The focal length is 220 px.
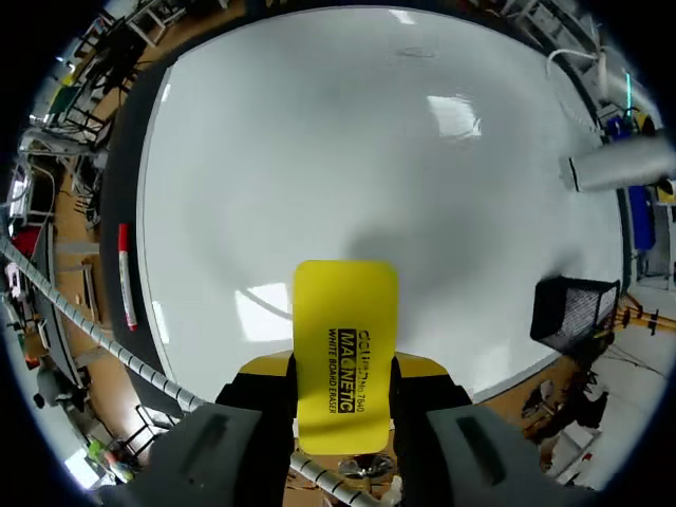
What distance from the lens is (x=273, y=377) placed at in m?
0.07

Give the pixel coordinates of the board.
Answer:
(318, 158)

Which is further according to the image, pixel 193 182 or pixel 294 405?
pixel 193 182

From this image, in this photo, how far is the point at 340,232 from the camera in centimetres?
18.6

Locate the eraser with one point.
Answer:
(345, 354)

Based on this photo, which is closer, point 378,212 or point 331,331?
point 331,331

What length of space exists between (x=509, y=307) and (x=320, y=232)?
211mm

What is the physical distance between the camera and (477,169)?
18.3 centimetres

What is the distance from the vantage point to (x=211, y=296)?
0.617 feet

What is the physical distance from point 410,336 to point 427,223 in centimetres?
10.2

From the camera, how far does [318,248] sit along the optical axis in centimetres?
18.6

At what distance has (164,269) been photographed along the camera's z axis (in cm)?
18.8

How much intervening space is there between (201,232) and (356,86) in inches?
8.64

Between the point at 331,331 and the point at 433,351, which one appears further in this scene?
the point at 433,351

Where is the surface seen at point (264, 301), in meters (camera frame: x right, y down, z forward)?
(-0.071, 0.038, 0.188)

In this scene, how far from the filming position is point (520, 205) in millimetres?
183

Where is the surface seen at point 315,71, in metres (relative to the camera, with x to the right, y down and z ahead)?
(-0.032, -0.210, 0.183)

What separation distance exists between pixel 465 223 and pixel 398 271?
0.262ft

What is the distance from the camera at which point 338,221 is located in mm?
186
